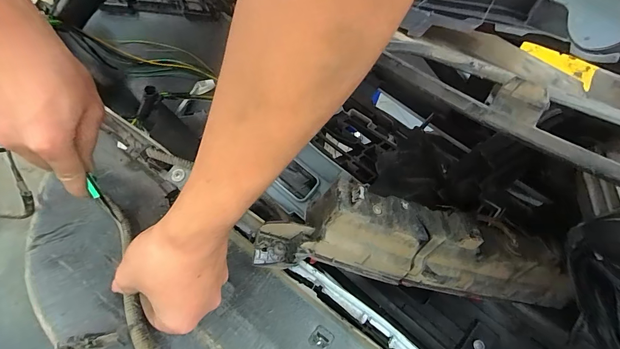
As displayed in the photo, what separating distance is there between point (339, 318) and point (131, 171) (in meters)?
0.286

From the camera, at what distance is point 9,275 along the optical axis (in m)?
0.336

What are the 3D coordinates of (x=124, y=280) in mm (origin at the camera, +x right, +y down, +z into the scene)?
(-137, 79, 243)

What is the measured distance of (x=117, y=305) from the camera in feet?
0.954

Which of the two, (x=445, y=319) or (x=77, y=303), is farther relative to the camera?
(x=445, y=319)

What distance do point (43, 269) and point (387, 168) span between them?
34.3cm

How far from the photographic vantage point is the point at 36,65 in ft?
0.802

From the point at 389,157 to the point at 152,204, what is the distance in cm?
27.2

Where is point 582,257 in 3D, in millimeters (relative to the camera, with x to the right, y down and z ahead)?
(175, 53, 196)

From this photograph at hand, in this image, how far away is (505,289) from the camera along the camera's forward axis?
334 mm

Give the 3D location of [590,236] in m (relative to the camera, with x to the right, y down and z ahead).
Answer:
(0.174, 0.039, 0.189)

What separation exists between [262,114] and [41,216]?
0.288 metres

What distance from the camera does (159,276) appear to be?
0.748 ft

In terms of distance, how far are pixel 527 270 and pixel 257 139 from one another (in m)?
0.329

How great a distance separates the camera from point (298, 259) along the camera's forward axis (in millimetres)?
278

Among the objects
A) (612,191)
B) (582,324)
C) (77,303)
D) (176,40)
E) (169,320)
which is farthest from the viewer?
(176,40)

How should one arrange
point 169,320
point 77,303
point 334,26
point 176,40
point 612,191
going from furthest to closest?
1. point 176,40
2. point 77,303
3. point 169,320
4. point 612,191
5. point 334,26

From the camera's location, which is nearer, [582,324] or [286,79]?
[286,79]

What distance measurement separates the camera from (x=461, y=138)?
17.88 inches

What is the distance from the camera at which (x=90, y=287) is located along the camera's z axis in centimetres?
29.3

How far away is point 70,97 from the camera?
0.262m

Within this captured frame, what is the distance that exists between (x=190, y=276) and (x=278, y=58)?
166 mm

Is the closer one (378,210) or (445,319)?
(378,210)
